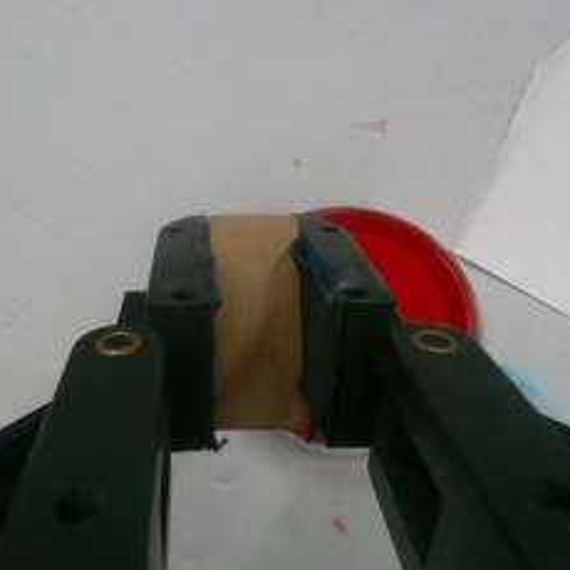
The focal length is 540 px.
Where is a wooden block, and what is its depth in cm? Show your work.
Pixel: (258, 315)
Opposite edges: (255, 215), (261, 428)
Apparent size = √((261 − 255)² + (428 − 215)²) = 213 px
Real size ≈ 4.0 cm
Depth = focal length × real size ÷ apparent size = 540 × 4.0 ÷ 213 = 10.1 cm
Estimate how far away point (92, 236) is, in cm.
20.3
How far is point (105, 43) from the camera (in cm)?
23.6
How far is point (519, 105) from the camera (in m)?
0.198
